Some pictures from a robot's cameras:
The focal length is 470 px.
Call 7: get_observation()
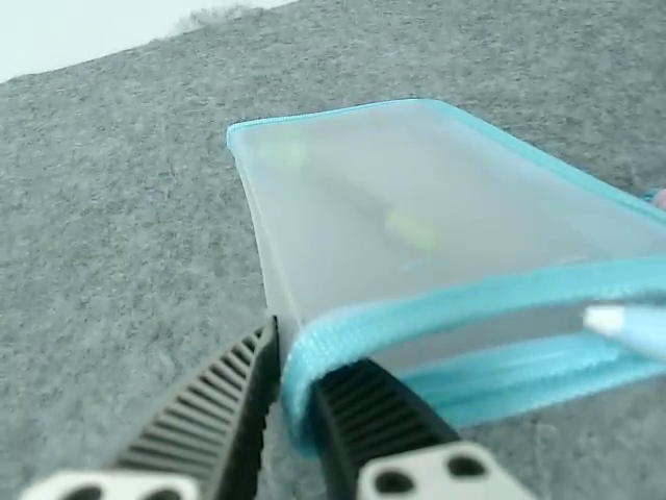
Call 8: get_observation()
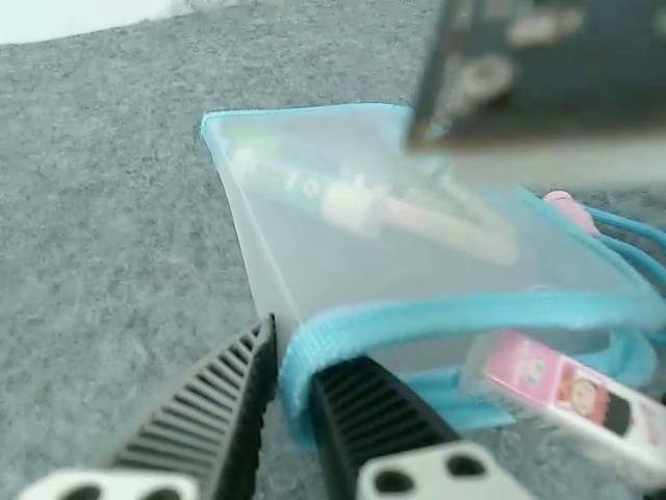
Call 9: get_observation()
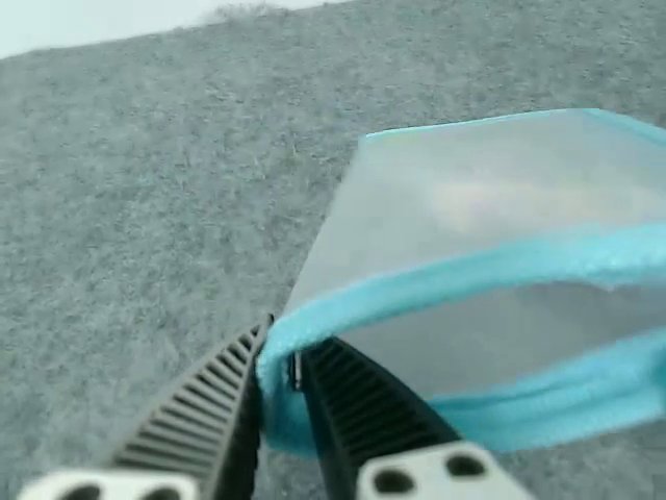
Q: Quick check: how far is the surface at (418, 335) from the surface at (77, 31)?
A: 37.4 centimeters
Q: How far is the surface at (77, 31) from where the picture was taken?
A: 38.0 centimeters
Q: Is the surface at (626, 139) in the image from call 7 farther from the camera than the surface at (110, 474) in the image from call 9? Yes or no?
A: Yes
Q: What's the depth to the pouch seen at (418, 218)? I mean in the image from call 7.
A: 21.6 centimeters
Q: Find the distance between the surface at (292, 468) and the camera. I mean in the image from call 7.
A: 17.3 centimeters
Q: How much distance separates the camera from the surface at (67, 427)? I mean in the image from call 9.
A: 20.4 centimeters
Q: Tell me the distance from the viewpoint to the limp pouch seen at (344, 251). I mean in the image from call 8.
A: 19.6 centimeters
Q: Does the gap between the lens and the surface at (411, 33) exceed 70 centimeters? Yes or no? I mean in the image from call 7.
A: No
